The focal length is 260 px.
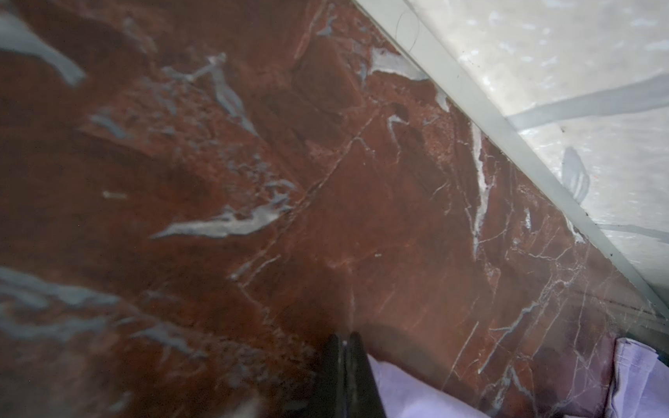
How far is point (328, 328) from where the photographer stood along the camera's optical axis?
99 millimetres

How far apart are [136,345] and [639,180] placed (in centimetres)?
30.7

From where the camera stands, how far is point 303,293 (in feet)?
0.31

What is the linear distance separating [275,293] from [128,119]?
0.06 m

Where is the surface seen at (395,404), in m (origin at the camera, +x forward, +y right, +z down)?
(0.109, 0.025, 0.074)

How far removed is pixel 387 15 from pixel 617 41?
0.10 m

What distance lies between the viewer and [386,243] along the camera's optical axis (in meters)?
0.11

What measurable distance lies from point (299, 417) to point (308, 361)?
19 mm

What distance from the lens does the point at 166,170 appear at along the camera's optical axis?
0.07 meters

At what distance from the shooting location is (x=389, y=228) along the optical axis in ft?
0.36

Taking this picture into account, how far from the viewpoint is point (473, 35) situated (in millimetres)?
132

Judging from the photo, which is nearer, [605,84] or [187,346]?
[187,346]

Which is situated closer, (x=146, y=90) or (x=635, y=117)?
(x=146, y=90)

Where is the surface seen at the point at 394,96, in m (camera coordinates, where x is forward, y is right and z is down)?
(0.106, 0.025, -0.043)

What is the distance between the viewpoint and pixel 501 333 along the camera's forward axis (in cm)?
15.8

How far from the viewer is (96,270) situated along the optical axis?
0.219 ft

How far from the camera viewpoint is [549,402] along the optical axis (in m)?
0.20

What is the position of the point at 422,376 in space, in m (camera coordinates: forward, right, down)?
(0.127, 0.042, 0.074)

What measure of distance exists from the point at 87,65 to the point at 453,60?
158 mm

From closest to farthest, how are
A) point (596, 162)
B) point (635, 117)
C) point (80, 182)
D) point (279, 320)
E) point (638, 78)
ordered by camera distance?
point (80, 182) → point (279, 320) → point (638, 78) → point (635, 117) → point (596, 162)

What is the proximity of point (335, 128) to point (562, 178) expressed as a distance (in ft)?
0.77

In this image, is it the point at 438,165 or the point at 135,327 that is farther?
the point at 438,165

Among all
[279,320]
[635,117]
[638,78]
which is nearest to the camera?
[279,320]
